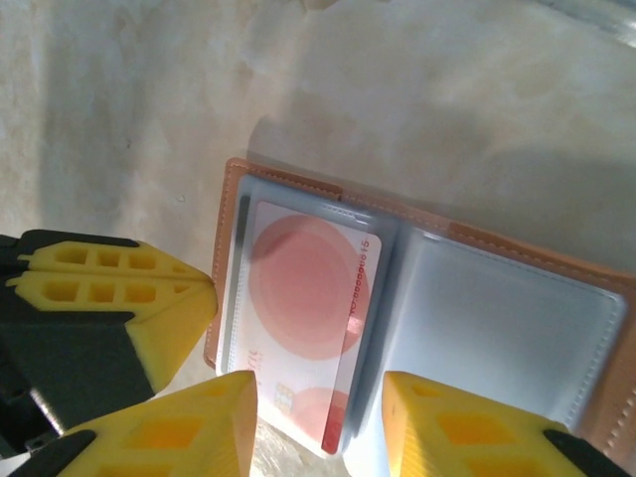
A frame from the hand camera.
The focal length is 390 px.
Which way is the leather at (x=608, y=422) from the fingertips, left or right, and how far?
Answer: 7.4 cm right.
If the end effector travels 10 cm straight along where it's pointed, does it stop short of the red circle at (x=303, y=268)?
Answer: No.
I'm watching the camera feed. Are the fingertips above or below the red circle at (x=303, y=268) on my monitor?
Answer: Below.
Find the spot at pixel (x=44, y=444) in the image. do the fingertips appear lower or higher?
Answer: Higher.
